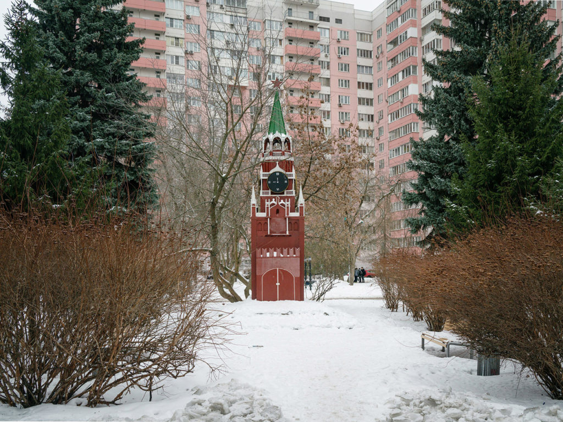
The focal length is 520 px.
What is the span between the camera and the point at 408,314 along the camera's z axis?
18.8 m

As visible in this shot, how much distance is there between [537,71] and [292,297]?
1280 cm

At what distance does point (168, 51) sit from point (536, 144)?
4237 cm

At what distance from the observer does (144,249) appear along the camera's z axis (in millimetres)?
7051

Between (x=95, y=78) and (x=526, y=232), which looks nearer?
(x=526, y=232)

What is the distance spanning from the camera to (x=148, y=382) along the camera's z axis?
7211 mm

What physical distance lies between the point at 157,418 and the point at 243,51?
13.7m

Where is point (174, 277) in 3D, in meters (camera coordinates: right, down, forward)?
(-1.47, 0.91, 7.14)

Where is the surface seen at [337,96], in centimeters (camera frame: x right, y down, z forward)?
(681, -1378, 6322)

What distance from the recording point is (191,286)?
7.94m

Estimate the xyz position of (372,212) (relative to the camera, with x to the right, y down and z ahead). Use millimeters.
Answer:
(8240, 174, 47406)

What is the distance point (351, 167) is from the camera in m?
22.9

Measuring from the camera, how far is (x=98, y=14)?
23125 millimetres

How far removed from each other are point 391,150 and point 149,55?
87.8ft

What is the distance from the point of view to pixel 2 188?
741cm

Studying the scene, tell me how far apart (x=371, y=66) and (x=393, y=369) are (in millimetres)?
59826

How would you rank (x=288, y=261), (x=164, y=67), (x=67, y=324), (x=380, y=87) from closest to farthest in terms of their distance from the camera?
(x=67, y=324) → (x=288, y=261) → (x=164, y=67) → (x=380, y=87)

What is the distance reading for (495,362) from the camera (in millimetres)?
8617

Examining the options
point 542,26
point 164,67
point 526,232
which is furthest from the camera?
point 164,67

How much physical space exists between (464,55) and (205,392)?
22.0m

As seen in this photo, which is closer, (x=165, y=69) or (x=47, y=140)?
(x=47, y=140)

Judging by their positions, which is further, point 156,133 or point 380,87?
point 380,87

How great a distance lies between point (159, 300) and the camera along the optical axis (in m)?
6.98
